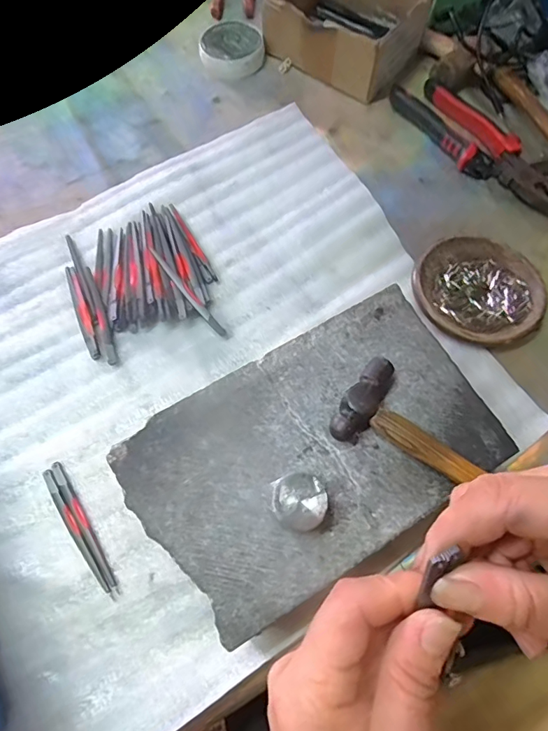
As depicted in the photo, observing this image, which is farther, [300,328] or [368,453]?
[300,328]

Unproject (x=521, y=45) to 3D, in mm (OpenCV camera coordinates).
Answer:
(312, -404, 587)

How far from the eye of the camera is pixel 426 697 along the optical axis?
0.565ft

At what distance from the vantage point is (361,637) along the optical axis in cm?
17.9

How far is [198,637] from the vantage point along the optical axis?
0.320 m

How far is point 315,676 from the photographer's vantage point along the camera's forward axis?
170 millimetres

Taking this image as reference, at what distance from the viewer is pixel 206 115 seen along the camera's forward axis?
21.09 inches

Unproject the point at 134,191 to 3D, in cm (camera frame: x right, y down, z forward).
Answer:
(-14.3, -17.8, 47.8)

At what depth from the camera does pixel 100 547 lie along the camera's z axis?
0.343 m

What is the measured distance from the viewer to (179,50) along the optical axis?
589 millimetres

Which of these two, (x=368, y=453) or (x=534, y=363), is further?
(x=534, y=363)

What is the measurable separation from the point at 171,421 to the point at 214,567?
9.9 centimetres

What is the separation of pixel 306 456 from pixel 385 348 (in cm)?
10.1

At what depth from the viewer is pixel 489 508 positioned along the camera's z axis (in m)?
0.168

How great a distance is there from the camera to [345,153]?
1.649ft

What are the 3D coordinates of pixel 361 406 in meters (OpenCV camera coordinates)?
(0.057, 0.027, 0.306)

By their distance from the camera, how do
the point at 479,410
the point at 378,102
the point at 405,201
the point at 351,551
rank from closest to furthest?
the point at 351,551, the point at 479,410, the point at 405,201, the point at 378,102

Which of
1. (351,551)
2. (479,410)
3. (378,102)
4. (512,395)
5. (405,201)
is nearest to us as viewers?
(351,551)

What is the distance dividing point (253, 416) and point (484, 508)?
0.592ft

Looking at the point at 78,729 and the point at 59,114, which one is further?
the point at 59,114

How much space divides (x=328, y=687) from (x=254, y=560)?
0.409 ft

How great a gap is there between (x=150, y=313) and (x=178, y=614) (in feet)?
0.783

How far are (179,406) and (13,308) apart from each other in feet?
0.697
